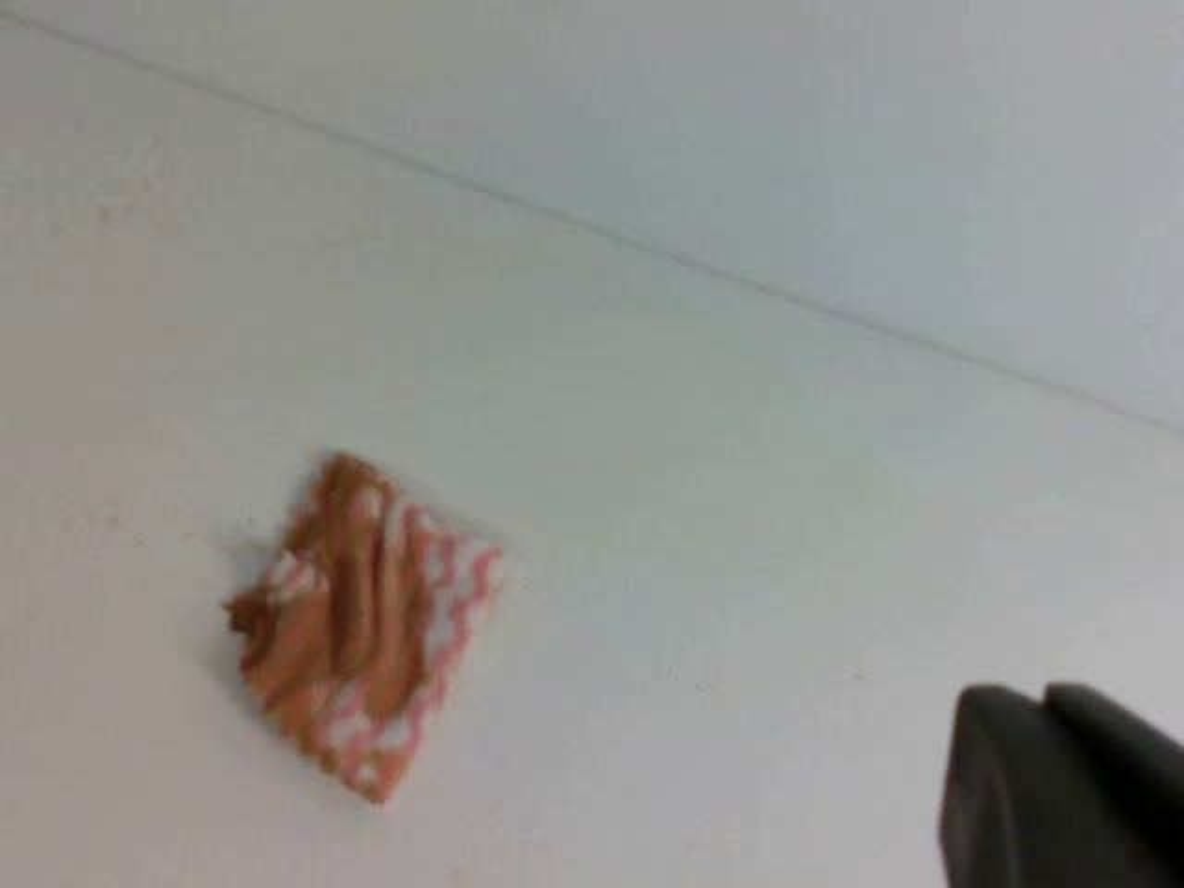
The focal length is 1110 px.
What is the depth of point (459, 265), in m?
0.540
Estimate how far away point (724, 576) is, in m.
0.496
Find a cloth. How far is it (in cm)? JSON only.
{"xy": [359, 620], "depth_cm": 44.0}
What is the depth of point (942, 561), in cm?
52.2
